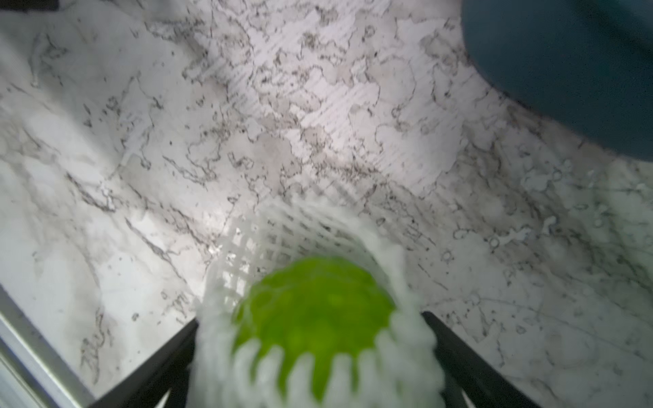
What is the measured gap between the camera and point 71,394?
5.24 inches

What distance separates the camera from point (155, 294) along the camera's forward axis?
0.428 ft

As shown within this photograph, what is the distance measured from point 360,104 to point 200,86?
90 mm

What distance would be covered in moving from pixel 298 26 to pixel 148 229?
0.136m

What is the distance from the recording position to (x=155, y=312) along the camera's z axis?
131 millimetres

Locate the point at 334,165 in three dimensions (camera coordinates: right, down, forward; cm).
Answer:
(0.9, -1.7, 12.8)

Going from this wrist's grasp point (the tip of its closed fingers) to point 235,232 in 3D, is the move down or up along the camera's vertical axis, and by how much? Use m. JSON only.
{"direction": "up", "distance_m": 0.033}

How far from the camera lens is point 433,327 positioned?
8.3 centimetres

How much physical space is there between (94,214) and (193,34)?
0.361ft

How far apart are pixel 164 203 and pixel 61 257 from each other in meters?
0.066

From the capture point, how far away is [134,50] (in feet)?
0.419

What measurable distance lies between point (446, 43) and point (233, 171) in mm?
136

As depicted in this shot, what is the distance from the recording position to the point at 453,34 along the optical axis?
0.126 m

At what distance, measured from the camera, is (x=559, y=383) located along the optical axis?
0.129m

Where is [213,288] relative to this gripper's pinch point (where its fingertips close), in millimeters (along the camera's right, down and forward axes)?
(-59, -4, 33)

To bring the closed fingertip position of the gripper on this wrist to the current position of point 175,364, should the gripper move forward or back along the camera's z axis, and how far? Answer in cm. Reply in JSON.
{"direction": "back", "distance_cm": 2.5}

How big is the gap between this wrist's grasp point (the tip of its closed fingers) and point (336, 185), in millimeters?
67

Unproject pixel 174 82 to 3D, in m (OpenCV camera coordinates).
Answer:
(-0.081, -0.060, 0.128)

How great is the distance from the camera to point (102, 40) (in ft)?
0.419

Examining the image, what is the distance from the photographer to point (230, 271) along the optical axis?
12.8cm

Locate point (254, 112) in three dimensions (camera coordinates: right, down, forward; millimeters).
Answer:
(-36, -45, 128)

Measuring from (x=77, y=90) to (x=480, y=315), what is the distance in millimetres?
257
